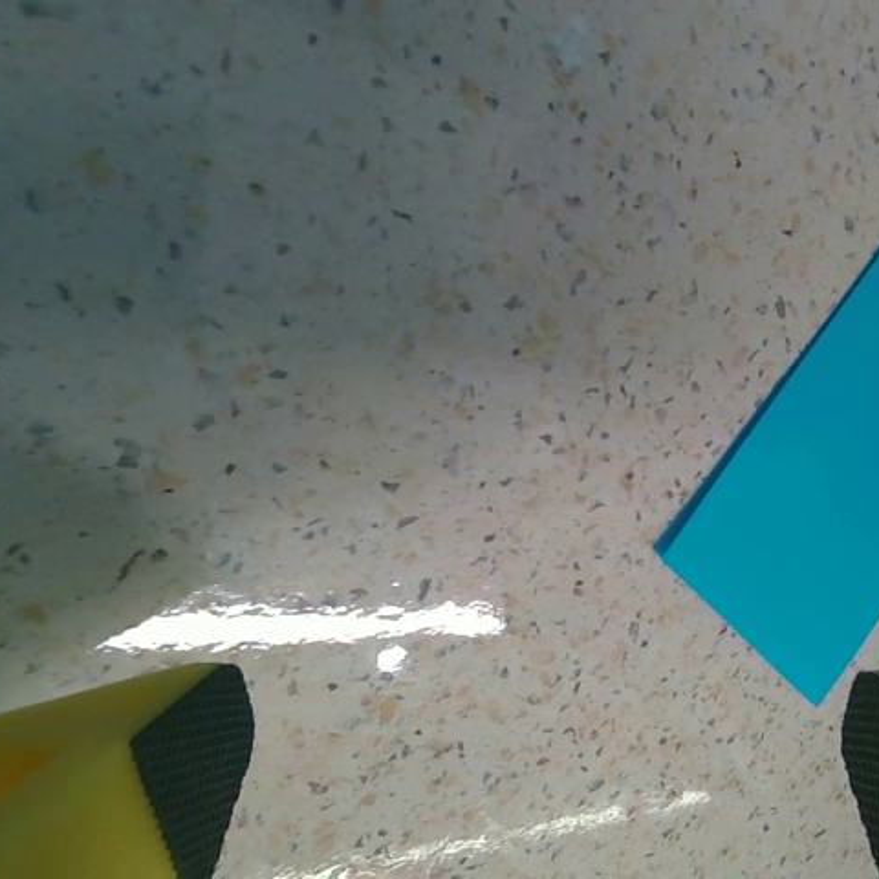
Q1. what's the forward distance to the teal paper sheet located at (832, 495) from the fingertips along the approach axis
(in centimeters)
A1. 9.3 cm

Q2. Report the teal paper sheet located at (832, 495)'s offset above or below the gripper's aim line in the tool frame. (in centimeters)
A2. down by 2.5 cm

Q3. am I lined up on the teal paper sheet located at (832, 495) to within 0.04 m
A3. no

